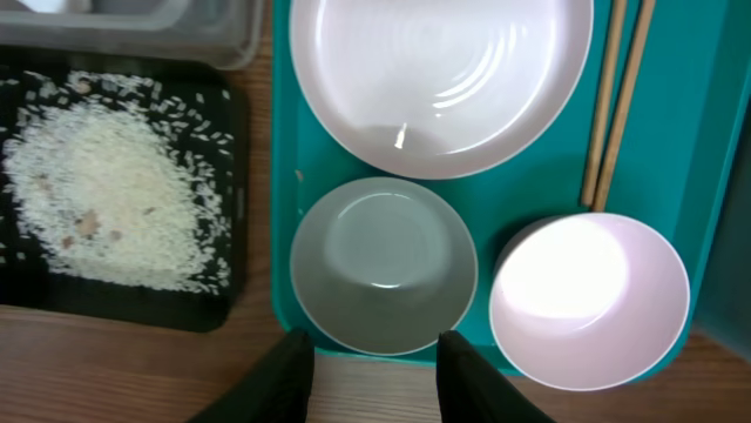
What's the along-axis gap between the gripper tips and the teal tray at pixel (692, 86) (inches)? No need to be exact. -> 7
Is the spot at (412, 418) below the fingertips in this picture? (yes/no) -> yes
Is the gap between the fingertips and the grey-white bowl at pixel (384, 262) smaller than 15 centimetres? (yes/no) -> no
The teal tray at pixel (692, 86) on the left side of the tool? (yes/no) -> no
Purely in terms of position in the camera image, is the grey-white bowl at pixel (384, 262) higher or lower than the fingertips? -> higher
